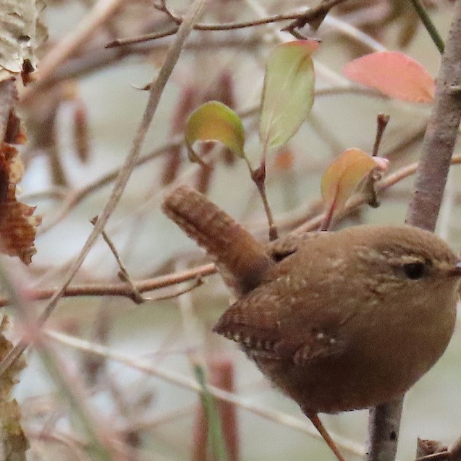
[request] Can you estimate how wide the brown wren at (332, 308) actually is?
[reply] It's about 5.3 centimeters across.
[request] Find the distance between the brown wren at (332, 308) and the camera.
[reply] The brown wren at (332, 308) sits about 46.9 centimeters away.
